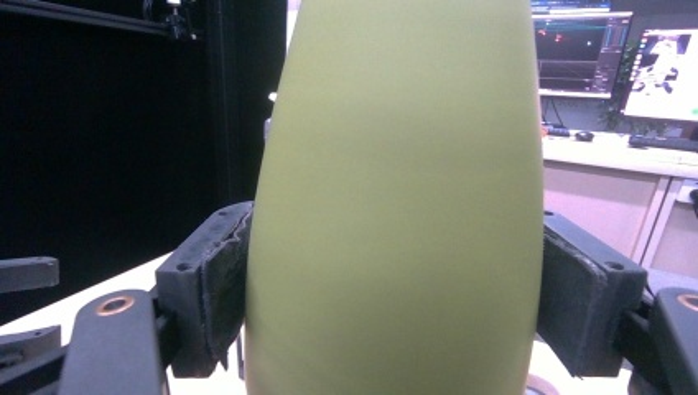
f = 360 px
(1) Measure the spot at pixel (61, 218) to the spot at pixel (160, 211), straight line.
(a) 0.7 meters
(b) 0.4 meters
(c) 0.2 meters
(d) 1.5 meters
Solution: (b) 0.4 meters
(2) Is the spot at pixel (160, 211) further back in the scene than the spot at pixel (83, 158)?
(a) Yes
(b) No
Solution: (a) Yes
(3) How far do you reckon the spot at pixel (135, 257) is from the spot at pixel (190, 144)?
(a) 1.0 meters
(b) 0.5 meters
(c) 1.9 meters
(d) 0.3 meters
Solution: (b) 0.5 meters
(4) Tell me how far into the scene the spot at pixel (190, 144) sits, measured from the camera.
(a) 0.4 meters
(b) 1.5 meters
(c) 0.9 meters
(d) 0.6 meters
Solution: (b) 1.5 meters
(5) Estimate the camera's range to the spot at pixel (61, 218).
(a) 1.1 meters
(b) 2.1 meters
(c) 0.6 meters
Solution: (a) 1.1 meters
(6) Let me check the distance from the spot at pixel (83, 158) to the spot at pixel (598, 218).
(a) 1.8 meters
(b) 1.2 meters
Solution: (a) 1.8 meters
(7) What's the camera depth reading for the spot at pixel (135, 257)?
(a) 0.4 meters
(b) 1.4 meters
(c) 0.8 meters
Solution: (b) 1.4 meters
